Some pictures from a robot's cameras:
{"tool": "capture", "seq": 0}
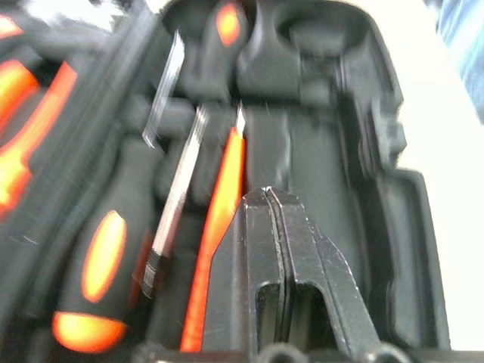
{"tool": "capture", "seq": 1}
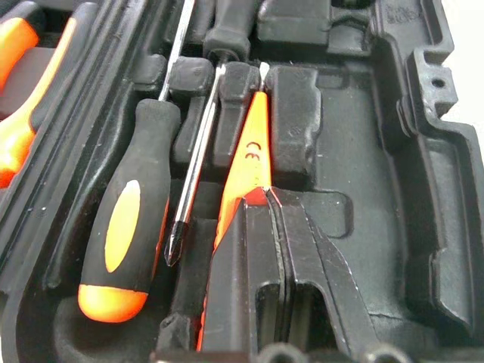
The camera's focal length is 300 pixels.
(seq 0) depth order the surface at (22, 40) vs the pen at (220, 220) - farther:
The surface at (22, 40).
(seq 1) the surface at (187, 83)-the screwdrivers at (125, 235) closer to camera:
The screwdrivers at (125, 235).
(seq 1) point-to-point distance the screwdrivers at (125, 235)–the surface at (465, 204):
4.3 inches.
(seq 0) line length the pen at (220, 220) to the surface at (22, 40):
6.5 inches.
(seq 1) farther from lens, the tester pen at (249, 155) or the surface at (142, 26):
The surface at (142, 26).
